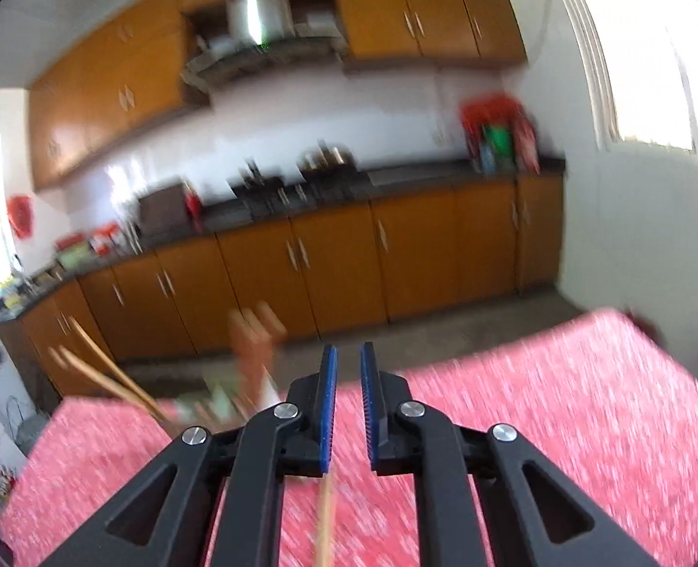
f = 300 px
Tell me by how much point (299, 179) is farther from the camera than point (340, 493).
approximately 152 centimeters

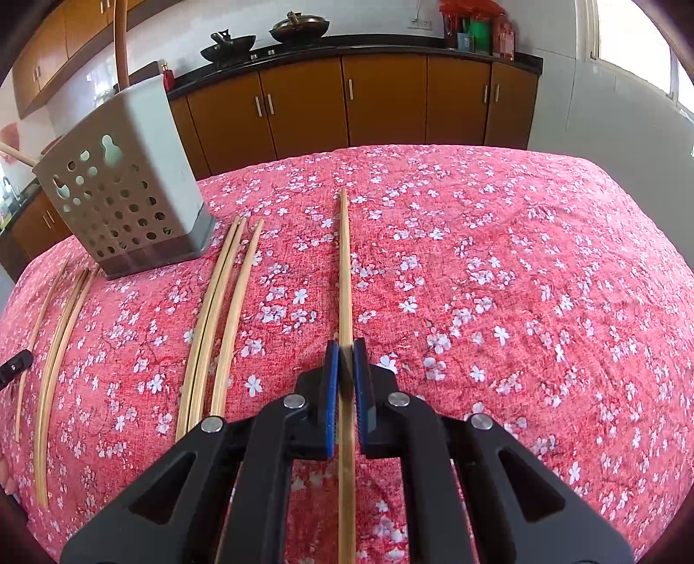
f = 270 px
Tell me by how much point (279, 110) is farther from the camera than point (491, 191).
approximately 83 centimeters

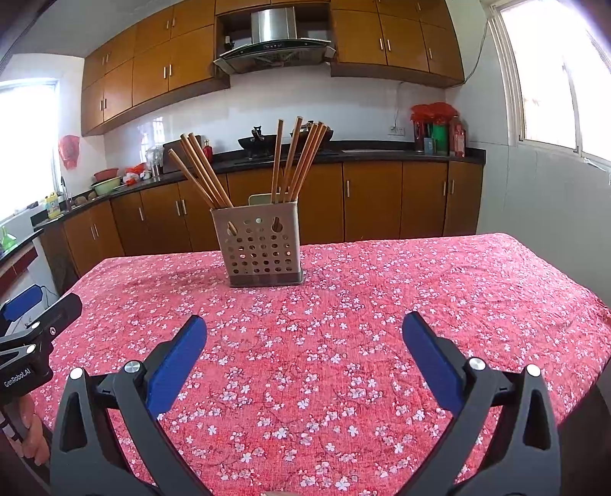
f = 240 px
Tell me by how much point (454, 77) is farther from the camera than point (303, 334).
approximately 98 centimeters

